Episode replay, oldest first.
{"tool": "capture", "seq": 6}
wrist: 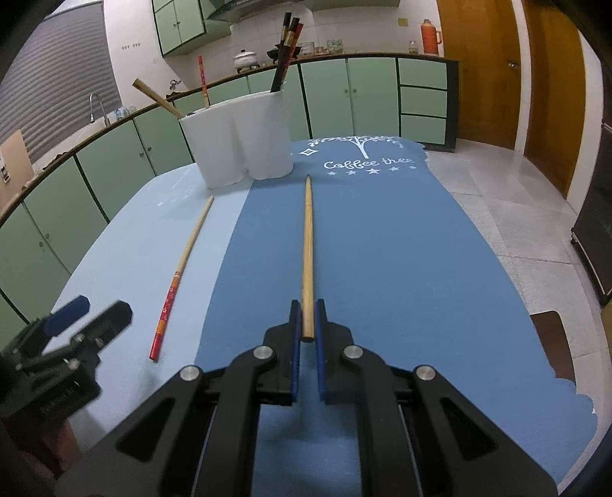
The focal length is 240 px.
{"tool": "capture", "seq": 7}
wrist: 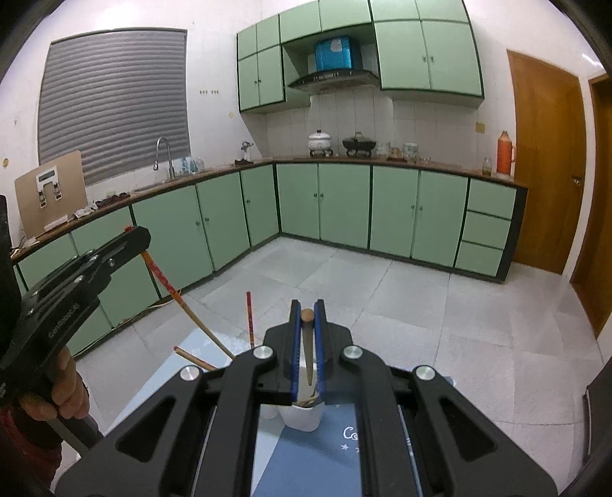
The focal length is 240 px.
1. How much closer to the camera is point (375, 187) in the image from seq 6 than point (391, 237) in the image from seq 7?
1.51 meters.
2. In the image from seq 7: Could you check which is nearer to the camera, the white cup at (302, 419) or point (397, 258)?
The white cup at (302, 419).
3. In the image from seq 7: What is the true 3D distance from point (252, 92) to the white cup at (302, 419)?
About 2.61 meters.
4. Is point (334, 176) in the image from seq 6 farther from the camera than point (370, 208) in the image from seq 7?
No.
